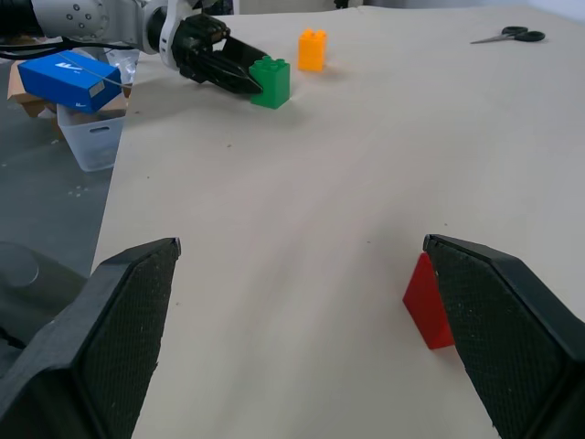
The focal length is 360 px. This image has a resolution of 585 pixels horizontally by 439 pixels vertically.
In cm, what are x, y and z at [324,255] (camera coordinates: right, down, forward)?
(2.4, 2.4, 22.4)

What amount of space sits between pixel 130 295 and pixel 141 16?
15.60 inches

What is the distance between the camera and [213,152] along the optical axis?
1.036ft

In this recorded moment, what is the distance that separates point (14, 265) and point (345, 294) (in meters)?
0.381

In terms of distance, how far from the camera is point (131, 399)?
2.71 inches

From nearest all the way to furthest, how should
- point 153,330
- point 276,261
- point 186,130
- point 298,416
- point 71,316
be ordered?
point 71,316 < point 153,330 < point 298,416 < point 276,261 < point 186,130

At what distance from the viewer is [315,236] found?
23.6 centimetres

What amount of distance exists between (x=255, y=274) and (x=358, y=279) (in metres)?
0.060

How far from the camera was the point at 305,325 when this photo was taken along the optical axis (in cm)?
18.8

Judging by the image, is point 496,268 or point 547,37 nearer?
point 496,268

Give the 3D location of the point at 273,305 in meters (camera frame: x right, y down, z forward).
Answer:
(-0.007, 0.049, 0.197)

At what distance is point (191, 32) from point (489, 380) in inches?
15.63

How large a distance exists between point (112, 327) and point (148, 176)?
247 millimetres

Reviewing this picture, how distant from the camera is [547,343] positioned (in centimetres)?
5.9

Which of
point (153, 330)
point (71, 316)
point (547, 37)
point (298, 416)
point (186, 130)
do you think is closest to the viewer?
point (71, 316)

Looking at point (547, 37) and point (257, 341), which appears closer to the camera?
point (257, 341)

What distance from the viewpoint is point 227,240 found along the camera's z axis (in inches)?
9.21

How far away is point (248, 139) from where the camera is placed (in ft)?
1.090

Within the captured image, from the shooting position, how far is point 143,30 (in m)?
0.383

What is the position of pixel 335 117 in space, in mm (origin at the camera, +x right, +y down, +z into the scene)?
(51, -101, 368)

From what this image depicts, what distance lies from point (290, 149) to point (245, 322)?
0.176 meters

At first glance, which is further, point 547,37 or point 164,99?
point 547,37

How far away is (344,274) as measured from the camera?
0.698ft
